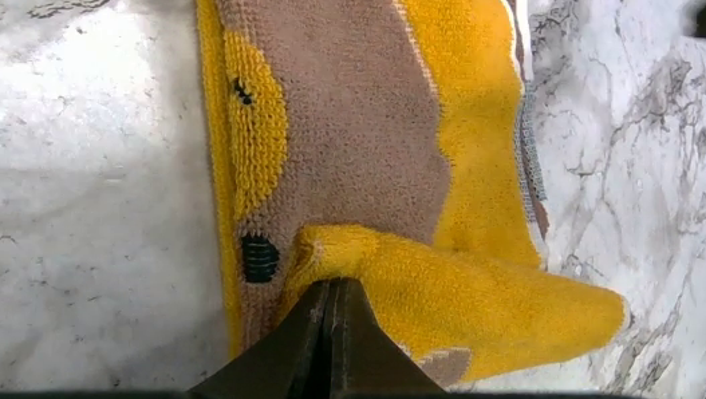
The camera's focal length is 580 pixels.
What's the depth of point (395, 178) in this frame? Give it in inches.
About 6.3 inches.
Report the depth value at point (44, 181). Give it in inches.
About 4.6 inches.
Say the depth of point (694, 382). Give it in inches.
About 14.1 inches.
